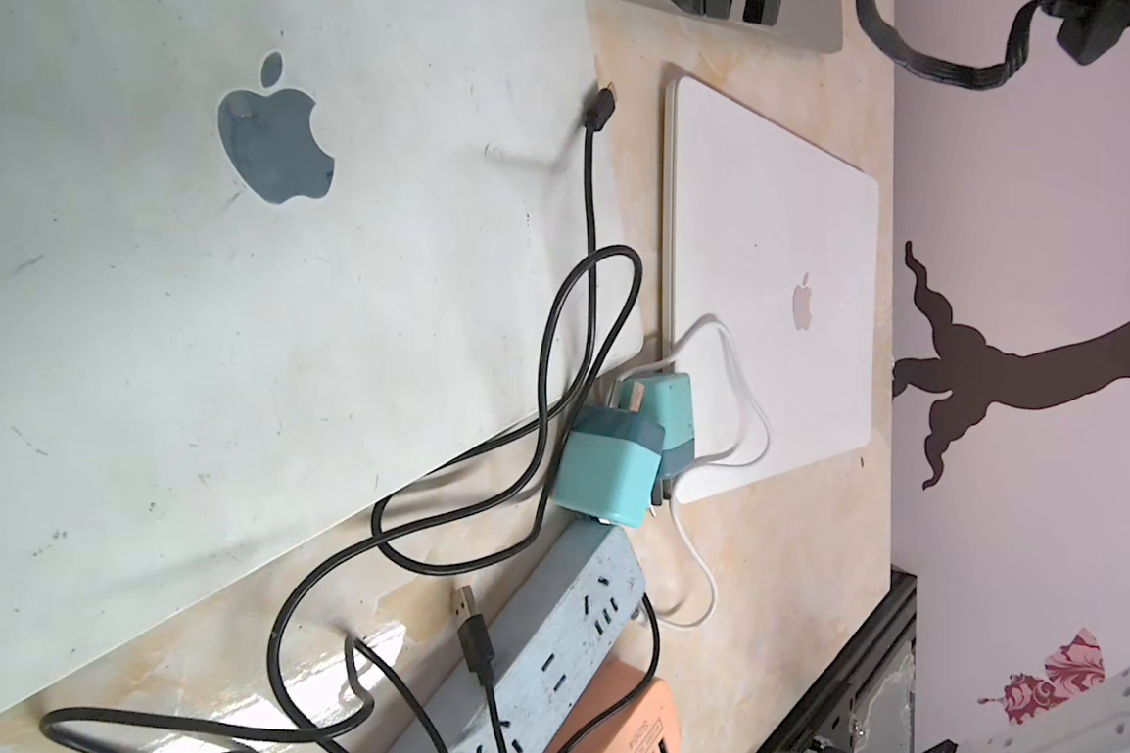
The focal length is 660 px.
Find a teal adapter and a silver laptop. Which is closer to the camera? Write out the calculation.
Teal adapter: at (616, 441), depth ≈ 28.2 cm
Silver laptop: at (773, 212), depth ≈ 42.2 cm
Depths: 28.2 < 42.2
Closer to the camera: teal adapter
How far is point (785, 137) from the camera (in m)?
0.434
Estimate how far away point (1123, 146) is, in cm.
59.3
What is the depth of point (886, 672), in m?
0.700
